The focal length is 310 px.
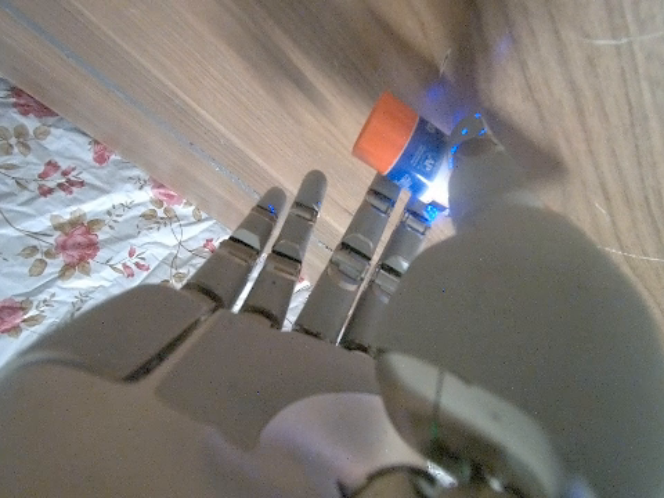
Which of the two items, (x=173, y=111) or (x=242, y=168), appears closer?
(x=173, y=111)

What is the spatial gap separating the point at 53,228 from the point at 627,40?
0.631 meters

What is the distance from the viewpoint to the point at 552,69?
0.114 meters

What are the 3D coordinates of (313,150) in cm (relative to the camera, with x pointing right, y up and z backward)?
(-1.4, 6.6, -22.8)

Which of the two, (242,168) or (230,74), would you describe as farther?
(242,168)

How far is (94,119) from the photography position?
39.8cm

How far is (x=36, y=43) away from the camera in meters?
0.289

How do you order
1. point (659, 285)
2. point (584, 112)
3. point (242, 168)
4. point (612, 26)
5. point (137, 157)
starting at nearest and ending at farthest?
point (612, 26), point (584, 112), point (659, 285), point (242, 168), point (137, 157)

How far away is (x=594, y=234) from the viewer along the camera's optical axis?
0.172 meters

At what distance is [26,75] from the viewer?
1.226ft

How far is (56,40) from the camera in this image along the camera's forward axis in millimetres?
268

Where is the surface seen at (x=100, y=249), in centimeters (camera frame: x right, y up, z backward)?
(-37.0, -0.1, -49.4)

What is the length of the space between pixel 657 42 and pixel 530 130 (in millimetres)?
45

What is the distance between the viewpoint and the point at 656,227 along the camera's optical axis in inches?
5.89

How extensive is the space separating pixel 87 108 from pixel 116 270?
0.771 feet

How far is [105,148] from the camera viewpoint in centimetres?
50.1

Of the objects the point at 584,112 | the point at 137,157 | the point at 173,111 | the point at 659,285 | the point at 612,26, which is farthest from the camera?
the point at 137,157

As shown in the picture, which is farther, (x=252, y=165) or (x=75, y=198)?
(x=75, y=198)

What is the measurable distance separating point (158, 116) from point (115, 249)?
29.8 centimetres

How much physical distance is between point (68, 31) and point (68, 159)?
0.309 m

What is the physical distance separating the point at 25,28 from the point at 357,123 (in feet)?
1.026

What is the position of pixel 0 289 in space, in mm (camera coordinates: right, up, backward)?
(-467, -54, -434)

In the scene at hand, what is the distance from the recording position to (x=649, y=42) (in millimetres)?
96
